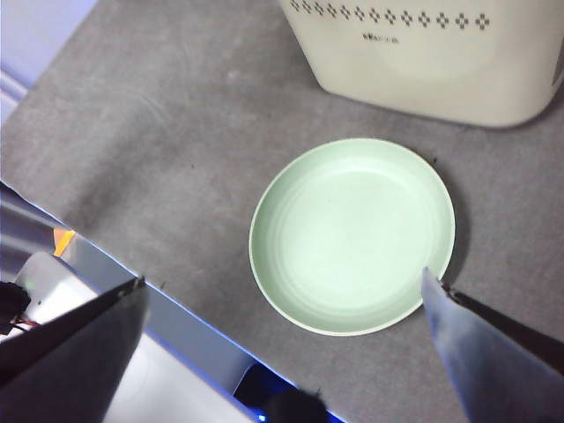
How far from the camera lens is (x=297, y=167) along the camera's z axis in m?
0.43

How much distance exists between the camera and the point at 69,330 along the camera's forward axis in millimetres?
90

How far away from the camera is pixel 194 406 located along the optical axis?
39.6cm

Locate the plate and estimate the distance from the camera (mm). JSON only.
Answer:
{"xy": [353, 233], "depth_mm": 395}

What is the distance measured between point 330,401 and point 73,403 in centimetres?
29.8

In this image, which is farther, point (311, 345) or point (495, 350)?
point (311, 345)

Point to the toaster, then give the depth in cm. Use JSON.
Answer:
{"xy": [424, 53], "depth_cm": 31.9}

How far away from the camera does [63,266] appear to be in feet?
1.77

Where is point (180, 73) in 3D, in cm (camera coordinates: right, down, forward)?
(-16.7, -20.9, 61.1)

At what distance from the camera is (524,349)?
0.286ft

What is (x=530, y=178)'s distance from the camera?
356 millimetres

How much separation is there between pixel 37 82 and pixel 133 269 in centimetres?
51.8

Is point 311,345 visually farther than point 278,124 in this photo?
No

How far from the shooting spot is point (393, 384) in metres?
0.34

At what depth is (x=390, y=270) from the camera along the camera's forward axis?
14.56 inches

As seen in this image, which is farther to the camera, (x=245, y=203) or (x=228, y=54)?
(x=228, y=54)

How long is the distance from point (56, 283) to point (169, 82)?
0.33m

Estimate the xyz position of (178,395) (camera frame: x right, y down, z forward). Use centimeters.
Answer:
(-11.3, 18.9, 40.8)

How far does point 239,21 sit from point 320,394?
0.53 m
